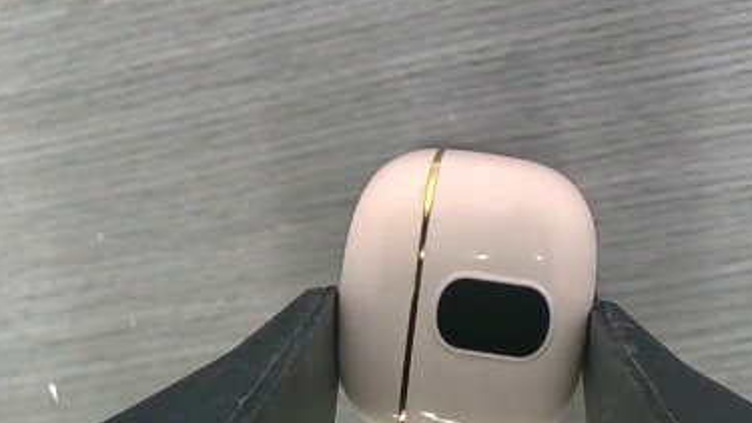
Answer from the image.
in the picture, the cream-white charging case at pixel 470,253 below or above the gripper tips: above
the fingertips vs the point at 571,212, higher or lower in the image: lower
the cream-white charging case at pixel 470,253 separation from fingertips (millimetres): 23
